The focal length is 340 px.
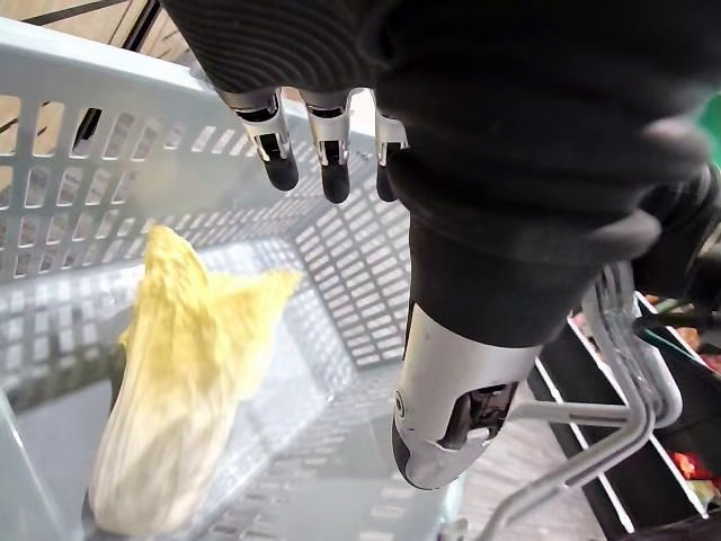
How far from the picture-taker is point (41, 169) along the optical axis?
6.30 inches

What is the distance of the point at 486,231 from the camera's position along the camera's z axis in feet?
0.198

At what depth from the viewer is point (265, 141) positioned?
137mm

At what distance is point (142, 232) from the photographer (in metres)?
0.258

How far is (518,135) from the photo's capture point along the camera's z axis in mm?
50

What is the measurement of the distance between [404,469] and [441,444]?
0.076 feet

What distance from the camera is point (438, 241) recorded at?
69 millimetres

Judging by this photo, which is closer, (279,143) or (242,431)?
(279,143)

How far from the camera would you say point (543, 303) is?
70 millimetres

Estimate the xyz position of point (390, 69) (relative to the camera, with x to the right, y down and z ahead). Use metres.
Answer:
(0.003, -0.036, 0.059)

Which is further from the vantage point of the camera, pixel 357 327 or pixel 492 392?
pixel 357 327

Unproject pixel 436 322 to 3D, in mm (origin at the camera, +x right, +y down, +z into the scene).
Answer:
(16, 10, 81)

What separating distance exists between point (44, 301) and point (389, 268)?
29.1 centimetres

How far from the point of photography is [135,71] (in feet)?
0.477

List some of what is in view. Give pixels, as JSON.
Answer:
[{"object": "cabbage", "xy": [179, 418]}, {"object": "wire handle", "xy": [610, 418]}]

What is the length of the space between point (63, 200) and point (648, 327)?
1.059 ft

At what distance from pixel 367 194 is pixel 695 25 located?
331 millimetres

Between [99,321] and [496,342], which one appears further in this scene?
[99,321]
